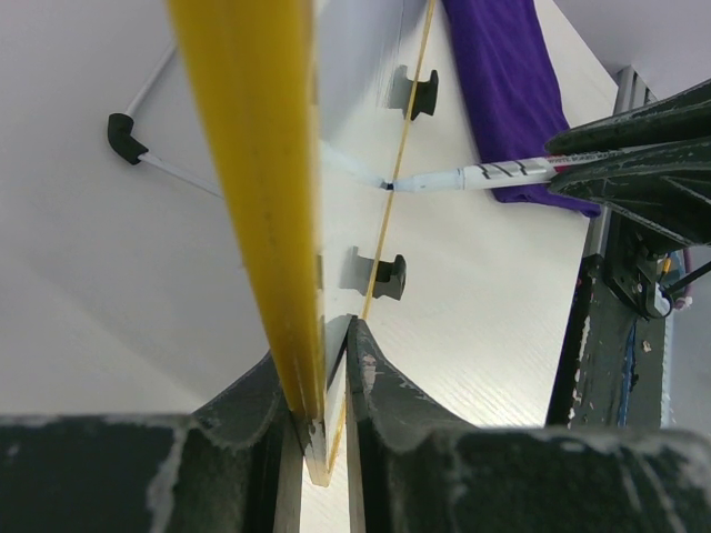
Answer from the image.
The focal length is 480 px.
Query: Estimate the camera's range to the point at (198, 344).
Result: 21.9 centimeters.
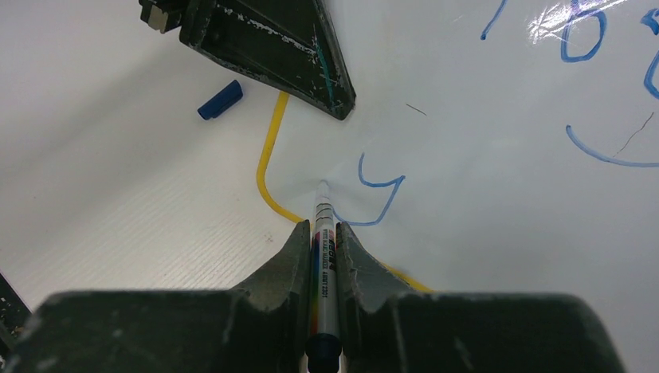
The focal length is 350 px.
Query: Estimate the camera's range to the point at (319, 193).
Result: 20.8 centimeters.
